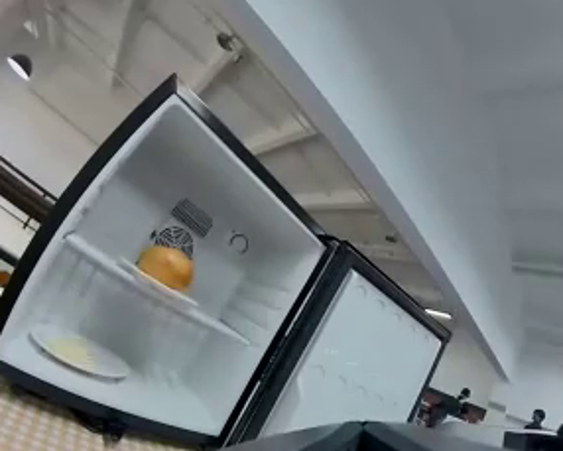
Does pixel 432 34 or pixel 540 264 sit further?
pixel 540 264

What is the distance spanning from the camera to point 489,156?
2.547 metres

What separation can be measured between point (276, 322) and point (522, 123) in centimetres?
283.4

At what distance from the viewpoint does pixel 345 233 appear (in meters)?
5.447

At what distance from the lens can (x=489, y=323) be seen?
2.973 meters

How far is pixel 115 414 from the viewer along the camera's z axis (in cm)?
37.4

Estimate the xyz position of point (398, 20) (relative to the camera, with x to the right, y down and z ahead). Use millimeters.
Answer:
(701, -1437, 1782)

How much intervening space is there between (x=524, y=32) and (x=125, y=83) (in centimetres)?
443.4

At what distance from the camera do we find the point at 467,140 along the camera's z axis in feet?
7.581

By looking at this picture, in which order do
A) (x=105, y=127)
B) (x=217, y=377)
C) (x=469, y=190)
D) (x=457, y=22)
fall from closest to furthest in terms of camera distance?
(x=217, y=377)
(x=457, y=22)
(x=469, y=190)
(x=105, y=127)

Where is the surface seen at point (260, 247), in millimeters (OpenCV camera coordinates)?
(-48, 49, 697)

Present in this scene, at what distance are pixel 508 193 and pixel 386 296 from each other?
10.261ft

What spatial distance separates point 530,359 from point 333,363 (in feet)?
19.475

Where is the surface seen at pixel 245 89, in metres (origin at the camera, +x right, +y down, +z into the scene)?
(-0.530, -1.807, 4.019)

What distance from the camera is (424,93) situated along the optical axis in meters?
1.967

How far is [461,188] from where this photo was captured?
7.576 ft

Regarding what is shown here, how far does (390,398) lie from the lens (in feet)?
1.734

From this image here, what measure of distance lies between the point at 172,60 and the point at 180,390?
429.7 cm

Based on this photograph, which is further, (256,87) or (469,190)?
(256,87)

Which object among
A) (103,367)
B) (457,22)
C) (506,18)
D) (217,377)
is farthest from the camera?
(457,22)

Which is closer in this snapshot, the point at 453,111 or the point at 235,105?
the point at 453,111

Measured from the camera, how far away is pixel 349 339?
518mm

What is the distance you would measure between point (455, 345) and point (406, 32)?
531.9 centimetres
